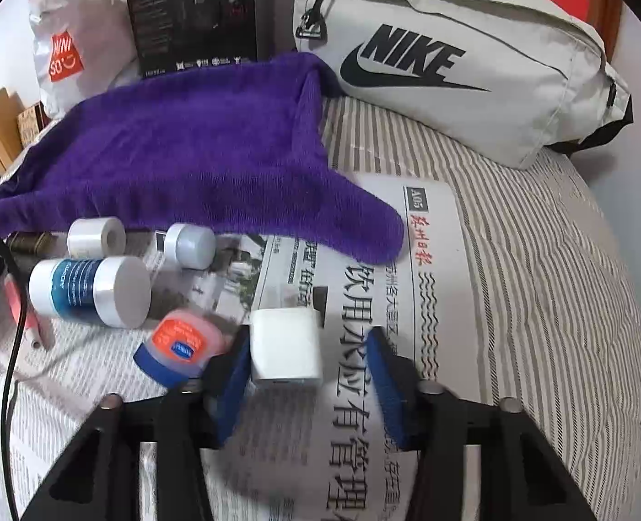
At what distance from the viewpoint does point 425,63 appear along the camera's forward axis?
0.634 feet

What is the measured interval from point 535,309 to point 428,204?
0.326 ft

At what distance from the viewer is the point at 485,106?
19.0 centimetres

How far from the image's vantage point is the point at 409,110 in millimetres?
240

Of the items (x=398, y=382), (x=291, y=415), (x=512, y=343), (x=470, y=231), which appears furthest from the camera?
(x=470, y=231)

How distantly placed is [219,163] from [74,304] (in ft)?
0.45

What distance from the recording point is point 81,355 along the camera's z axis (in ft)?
0.35

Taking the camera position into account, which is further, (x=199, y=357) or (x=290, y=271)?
(x=290, y=271)

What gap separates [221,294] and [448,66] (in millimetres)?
251

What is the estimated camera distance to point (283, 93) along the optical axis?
0.810 feet

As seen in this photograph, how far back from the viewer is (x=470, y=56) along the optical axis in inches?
6.58

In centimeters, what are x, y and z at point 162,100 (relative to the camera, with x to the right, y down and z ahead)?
(-18.5, -19.0, 25.6)

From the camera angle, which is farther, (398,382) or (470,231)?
(470,231)

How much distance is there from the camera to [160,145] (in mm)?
206

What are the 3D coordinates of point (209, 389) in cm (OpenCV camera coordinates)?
(-3.3, 3.9, 7.3)

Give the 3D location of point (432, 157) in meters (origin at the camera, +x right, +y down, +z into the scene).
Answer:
(0.096, -0.088, 0.217)

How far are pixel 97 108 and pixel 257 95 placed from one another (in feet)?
0.76

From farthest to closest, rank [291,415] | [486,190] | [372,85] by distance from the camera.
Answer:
[372,85] > [486,190] > [291,415]

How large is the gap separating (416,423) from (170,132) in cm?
28.3

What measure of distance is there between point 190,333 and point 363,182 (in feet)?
0.45

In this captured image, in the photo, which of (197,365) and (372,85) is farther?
(372,85)

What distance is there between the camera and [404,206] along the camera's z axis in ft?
0.55

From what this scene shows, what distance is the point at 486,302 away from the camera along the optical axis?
139 millimetres
